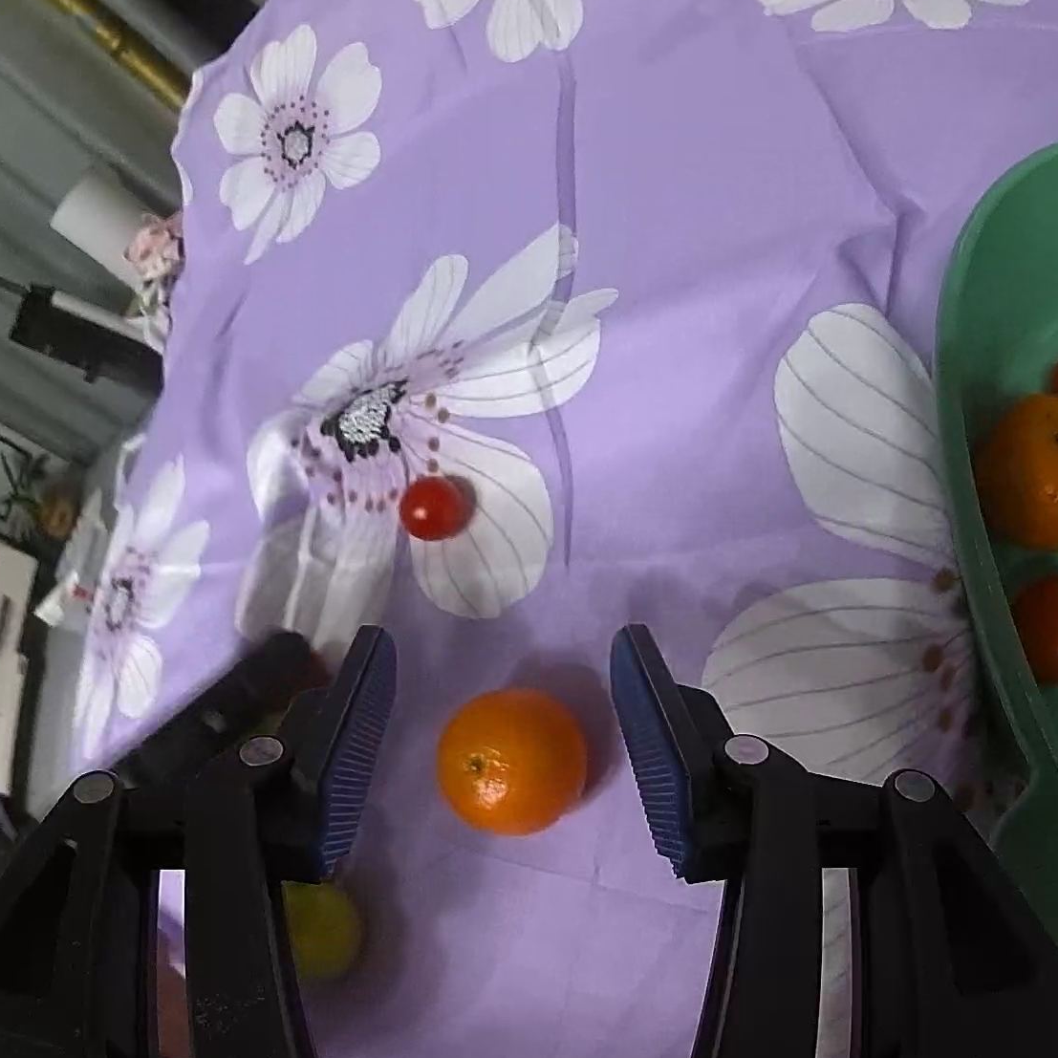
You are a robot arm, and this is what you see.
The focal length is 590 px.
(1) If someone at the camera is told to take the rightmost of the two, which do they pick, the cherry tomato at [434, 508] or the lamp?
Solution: The cherry tomato.
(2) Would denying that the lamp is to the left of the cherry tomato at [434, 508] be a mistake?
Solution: Yes.
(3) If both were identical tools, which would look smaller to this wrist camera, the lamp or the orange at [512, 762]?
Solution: The lamp.
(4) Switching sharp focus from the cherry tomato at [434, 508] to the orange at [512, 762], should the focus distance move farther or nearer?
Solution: Nearer.
